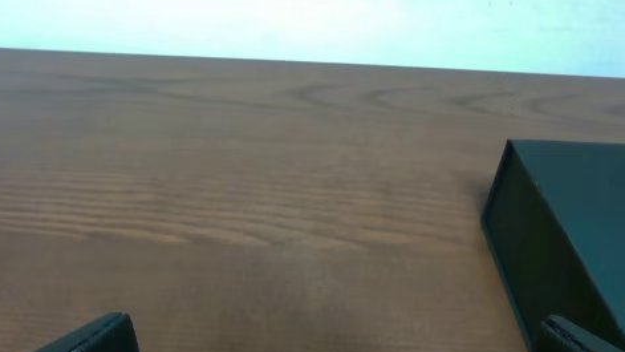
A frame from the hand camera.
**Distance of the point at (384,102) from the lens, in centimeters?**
51.5

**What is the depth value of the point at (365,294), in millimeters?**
292

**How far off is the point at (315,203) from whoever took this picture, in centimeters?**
36.6

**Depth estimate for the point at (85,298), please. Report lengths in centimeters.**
28.6

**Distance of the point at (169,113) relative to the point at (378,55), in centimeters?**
30.8

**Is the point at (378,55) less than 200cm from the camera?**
Yes.

